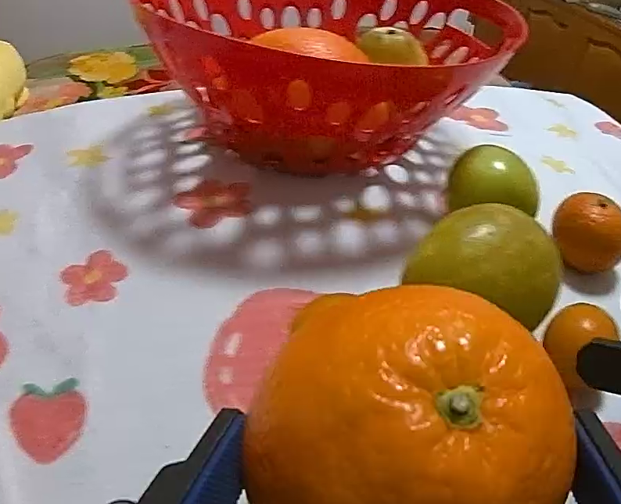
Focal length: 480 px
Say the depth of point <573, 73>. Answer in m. 1.548 m
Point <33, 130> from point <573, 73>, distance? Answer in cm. 181.1 cm
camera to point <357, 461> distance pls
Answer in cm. 8.0 cm
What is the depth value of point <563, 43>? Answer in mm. 1569 mm
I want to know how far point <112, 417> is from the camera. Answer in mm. 159 mm
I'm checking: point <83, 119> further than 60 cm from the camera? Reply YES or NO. NO
